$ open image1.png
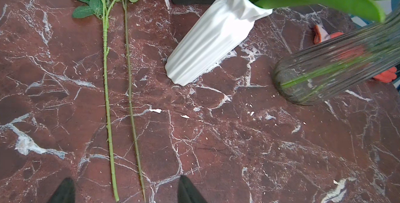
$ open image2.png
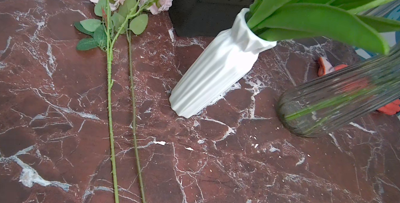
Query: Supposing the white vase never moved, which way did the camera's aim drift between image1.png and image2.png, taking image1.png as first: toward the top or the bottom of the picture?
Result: The top.
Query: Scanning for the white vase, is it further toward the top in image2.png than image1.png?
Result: No.
